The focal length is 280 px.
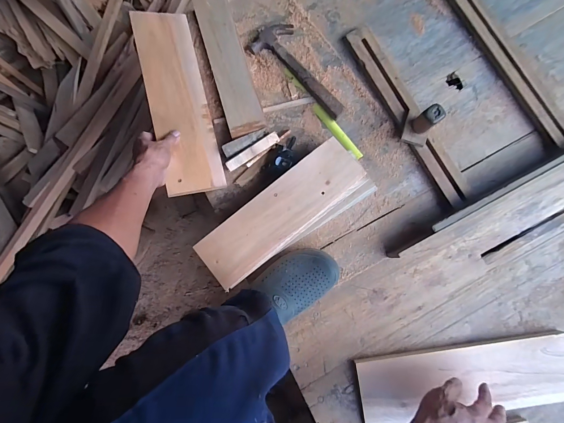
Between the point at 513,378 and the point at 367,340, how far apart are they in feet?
0.905

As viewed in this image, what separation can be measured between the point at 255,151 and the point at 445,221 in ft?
1.326

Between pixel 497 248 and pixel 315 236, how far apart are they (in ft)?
1.280

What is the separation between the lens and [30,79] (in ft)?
4.727

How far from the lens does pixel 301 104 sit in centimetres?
62.7

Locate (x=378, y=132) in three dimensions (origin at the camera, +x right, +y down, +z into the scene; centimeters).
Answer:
(21.5, -17.6, 62.1)

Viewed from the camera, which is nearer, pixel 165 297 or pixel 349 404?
pixel 349 404

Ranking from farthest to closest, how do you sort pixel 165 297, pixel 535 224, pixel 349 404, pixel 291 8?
pixel 165 297
pixel 291 8
pixel 535 224
pixel 349 404

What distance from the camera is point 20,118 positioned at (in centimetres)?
127.9

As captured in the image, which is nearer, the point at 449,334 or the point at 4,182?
the point at 449,334

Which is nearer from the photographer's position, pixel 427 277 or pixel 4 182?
pixel 427 277

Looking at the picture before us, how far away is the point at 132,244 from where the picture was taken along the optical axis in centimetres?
37.2

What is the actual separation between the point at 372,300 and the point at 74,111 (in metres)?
1.316

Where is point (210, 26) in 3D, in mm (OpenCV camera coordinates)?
(-165, -424, 639)

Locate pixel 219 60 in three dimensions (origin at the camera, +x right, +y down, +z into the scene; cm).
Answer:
(-13.9, -33.3, 61.4)

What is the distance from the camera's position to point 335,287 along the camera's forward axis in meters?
0.566

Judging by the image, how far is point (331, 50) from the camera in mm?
654

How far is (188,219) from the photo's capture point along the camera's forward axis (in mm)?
1177

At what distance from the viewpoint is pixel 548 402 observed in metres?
0.532

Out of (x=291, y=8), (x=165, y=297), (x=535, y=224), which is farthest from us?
(x=165, y=297)

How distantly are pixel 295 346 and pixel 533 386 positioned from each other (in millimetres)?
458

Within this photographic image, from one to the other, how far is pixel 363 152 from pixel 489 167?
29.1cm

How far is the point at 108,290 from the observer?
9.34 inches
